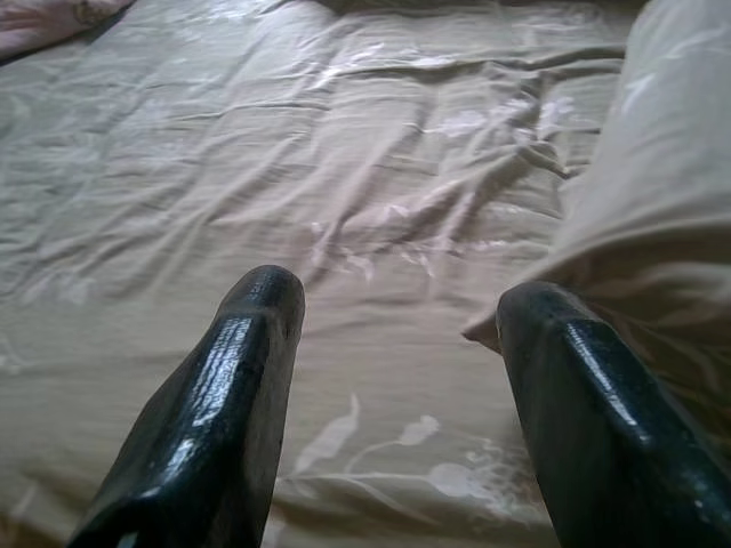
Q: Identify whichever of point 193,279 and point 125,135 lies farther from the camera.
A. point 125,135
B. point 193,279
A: A. point 125,135
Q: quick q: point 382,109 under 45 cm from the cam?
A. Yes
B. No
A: B. No
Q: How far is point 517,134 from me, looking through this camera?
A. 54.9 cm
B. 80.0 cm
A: A. 54.9 cm
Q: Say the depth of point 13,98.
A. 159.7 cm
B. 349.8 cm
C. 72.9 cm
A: C. 72.9 cm
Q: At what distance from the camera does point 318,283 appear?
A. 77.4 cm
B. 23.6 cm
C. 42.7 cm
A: C. 42.7 cm
